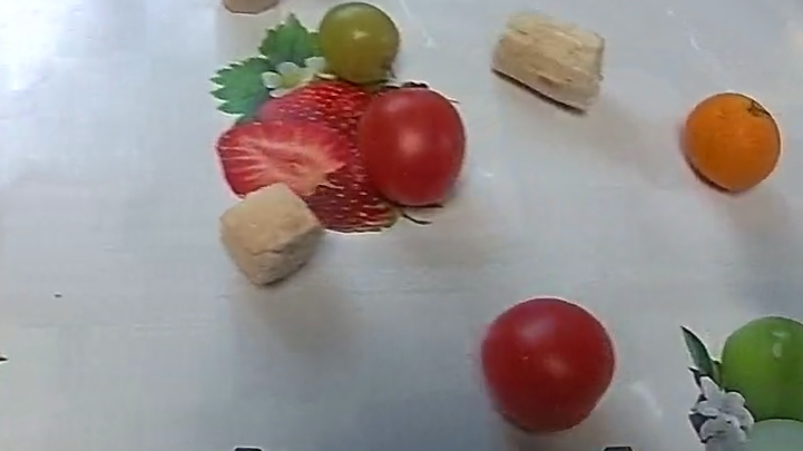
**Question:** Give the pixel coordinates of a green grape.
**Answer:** 358,41

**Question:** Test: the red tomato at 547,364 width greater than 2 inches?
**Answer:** Nope.

